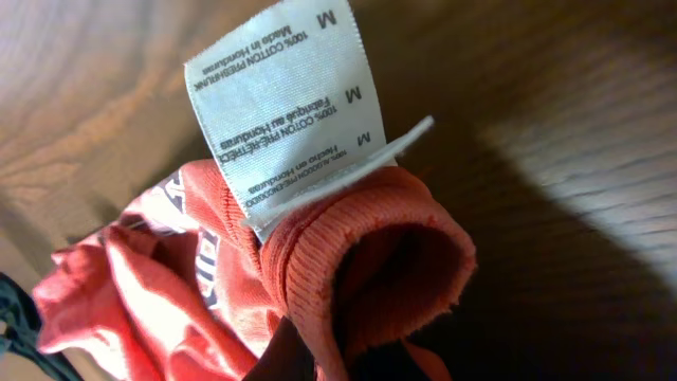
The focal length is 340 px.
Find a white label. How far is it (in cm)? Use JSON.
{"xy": [280, 83], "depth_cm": 6.7}
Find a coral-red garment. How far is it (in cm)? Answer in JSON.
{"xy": [170, 307], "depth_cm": 19.0}
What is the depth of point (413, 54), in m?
0.099
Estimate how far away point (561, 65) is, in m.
0.082
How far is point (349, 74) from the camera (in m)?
0.068
